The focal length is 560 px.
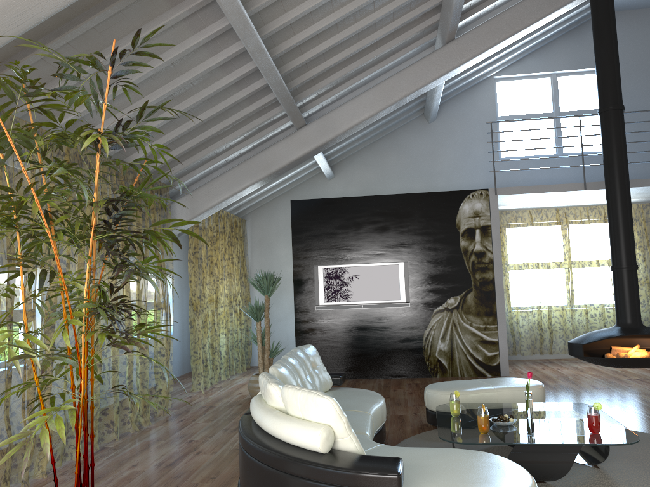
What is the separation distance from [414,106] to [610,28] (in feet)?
12.5

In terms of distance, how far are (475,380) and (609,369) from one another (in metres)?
3.71

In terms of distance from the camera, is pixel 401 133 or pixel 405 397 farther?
pixel 401 133

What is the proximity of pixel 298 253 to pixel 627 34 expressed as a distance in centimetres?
671

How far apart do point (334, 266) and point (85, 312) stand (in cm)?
558

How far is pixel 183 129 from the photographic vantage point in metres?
5.68

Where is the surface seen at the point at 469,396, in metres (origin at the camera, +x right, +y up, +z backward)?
(1.25, -1.33, -4.87)

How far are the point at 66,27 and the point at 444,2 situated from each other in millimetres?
3865

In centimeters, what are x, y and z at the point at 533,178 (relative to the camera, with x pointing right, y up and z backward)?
(351, 110, -948)

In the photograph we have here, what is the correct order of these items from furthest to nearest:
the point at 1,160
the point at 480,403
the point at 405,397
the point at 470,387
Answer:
the point at 405,397 → the point at 470,387 → the point at 480,403 → the point at 1,160

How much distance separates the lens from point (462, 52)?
6501 mm

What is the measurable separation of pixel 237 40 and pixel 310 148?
80.5 inches

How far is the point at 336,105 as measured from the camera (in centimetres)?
726

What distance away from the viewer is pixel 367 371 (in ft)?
26.0

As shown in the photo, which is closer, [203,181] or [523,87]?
[203,181]

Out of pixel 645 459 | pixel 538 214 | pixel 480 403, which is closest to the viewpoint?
pixel 645 459

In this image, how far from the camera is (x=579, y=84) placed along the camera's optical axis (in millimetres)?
9633

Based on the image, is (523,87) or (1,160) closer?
(1,160)

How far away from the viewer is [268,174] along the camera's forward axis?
6686 mm

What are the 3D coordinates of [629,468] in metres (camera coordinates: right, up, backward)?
(2.00, -1.48, -3.70)

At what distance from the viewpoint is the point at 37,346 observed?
7.53 metres

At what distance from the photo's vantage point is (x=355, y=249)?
26.5 feet

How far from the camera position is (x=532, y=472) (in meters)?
3.45
